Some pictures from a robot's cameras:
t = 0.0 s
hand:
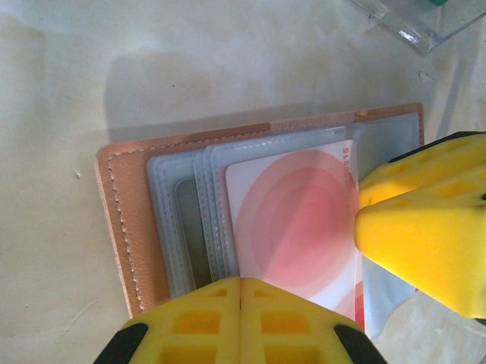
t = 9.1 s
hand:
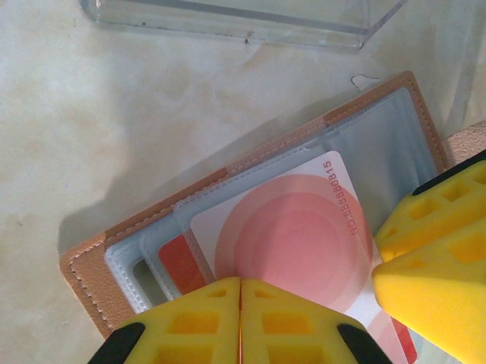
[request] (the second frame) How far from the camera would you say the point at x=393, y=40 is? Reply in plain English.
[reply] Looks like 13.4 cm.
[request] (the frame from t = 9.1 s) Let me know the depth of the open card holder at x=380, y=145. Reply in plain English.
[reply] Close to 12.2 cm.
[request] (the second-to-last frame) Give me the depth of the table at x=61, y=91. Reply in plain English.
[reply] It's 7.9 cm away.
